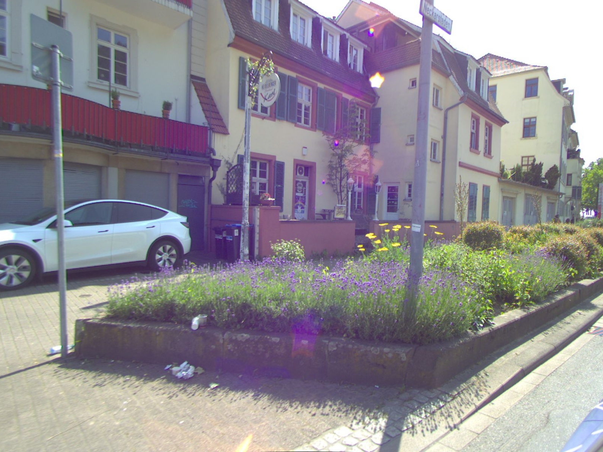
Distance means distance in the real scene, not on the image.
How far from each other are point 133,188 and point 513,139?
35.3 meters

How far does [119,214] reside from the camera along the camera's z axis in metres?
7.97

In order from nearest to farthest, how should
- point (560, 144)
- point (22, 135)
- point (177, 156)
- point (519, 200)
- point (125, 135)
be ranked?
point (22, 135), point (125, 135), point (177, 156), point (519, 200), point (560, 144)

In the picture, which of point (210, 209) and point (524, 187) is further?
point (524, 187)

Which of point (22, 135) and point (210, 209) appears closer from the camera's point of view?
point (22, 135)

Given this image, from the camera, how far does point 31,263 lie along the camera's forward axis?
6.78 m

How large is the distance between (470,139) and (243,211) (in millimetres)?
14359

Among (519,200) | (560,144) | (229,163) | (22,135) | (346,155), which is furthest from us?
(560,144)

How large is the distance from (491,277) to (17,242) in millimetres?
7713

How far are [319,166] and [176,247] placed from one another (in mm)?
8403

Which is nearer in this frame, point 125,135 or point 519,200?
point 125,135

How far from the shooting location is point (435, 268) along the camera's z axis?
173 inches

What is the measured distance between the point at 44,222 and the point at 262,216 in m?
4.98

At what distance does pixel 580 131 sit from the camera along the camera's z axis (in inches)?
1713

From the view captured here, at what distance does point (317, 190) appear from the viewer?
15.9 metres

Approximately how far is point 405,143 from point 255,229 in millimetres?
10018

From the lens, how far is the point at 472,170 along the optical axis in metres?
19.6

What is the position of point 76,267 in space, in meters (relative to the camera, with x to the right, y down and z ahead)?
(-4.41, 0.78, 7.41)

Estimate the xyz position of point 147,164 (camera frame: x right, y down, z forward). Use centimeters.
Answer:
(-441, -169, 1080)

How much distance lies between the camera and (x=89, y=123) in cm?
921

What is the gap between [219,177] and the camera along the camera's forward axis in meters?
12.5

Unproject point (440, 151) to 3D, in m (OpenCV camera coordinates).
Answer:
(6.85, -3.51, 18.31)

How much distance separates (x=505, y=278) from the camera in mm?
5360
